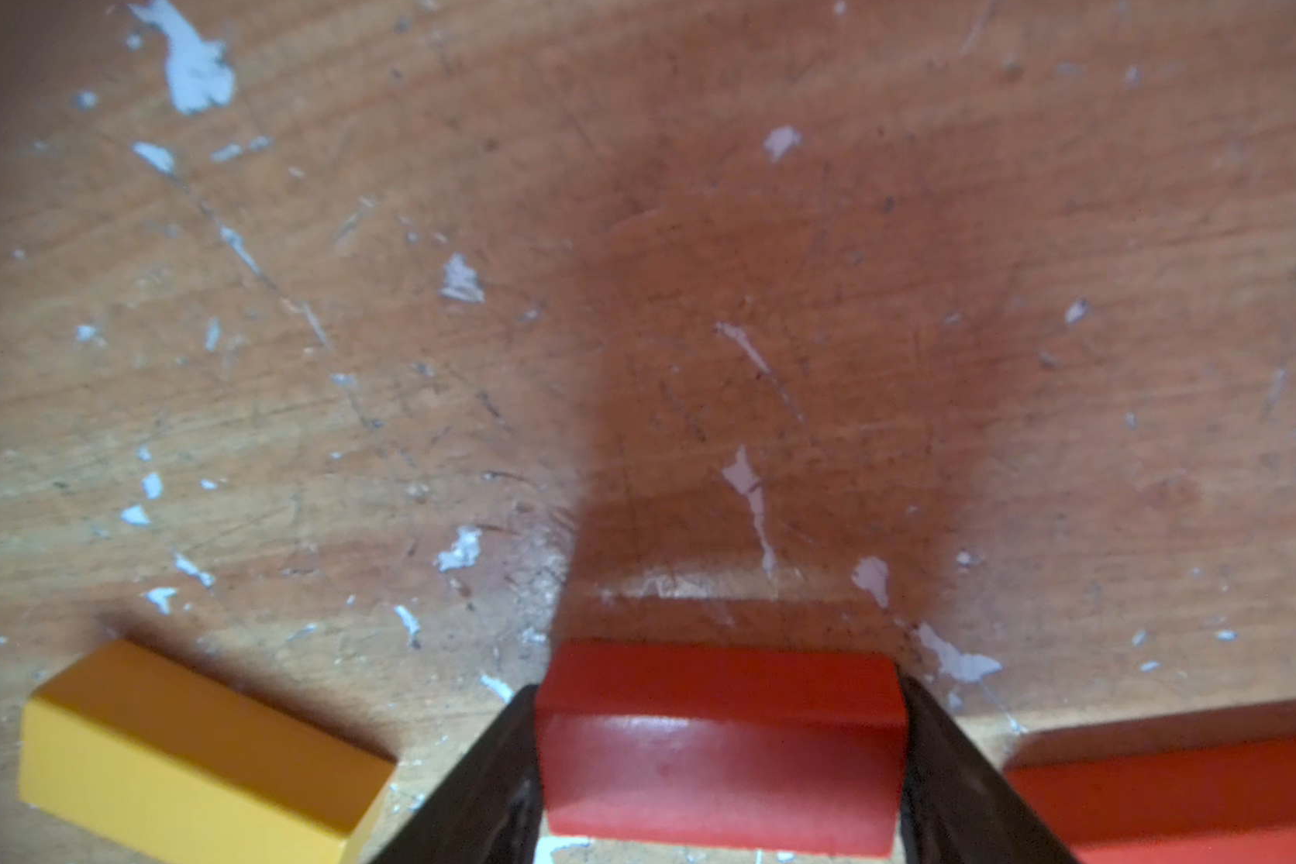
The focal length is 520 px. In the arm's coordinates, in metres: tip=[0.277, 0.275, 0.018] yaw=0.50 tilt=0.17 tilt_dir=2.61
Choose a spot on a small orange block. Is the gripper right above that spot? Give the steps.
Small orange block: pixel (158, 759)
Spot straight below the gripper: (723, 712)
Error right in the picture ≈ -0.102 m
Error up in the picture ≈ -0.008 m
Picture right, in the arm's axes = (cos(yaw), sin(yaw)) = (cos(0.50), sin(0.50)) = (0.878, 0.479)
Picture up, in the arm's axes = (-sin(yaw), cos(yaw)) = (-0.479, 0.878)
Move = error right × picture right + error up × picture up = -0.102 × (0.878, 0.479) + (-0.008) × (-0.479, 0.878) = (-0.086, -0.056) m
Goal = tip + move = (0.277, 0.275) + (-0.086, -0.056) = (0.191, 0.219) m
Length of the move = √((-0.086)² + (-0.056)²) = 0.103 m
Lined up (within 0.02 m)? 0.103 ≥ 0.02, so no
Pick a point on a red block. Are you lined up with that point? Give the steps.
Red block: pixel (696, 745)
Spot straight below the gripper: (723, 712)
Error right in the picture ≈ -0.004 m
Error up in the picture ≈ 0.006 m (measured parallel to the ground, though from here the point appears below the landing spot)
Picture right, in the arm's axes = (cos(yaw), sin(yaw)) = (cos(0.50), sin(0.50)) = (0.878, 0.479)
Picture up, in the arm's axes = (-sin(yaw), cos(yaw)) = (-0.479, 0.878)
Move = error right × picture right + error up × picture up = -0.004 × (0.878, 0.479) + 0.006 × (-0.479, 0.878) = (-0.006, 0.003) m
Goal = tip + move = (0.277, 0.275) + (-0.006, 0.003) = (0.271, 0.278) m
Length of the move = √((-0.006)² + 0.003²) = 0.007 m
Lined up (within 0.02 m)? 0.007 < 0.02, so yes
